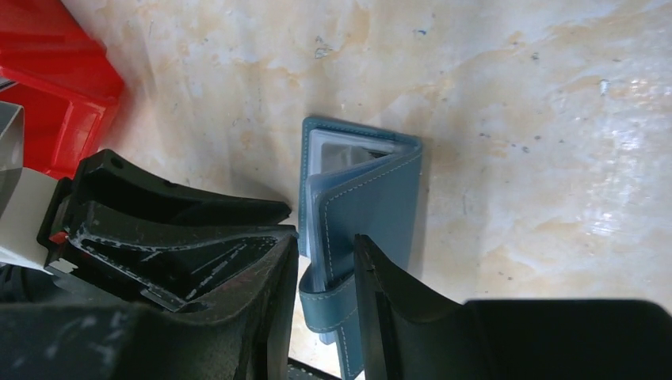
Prompt: Does a leftward nudge carry the red bin near (66, 90) toward the centre or away from the centre of the image?
Response: Away from the centre.

Prompt: Suppose a toy car drives from the red bin near (66, 90) straight to the photo's right side. Does it have to cross the middle of the photo?
Response: Yes.

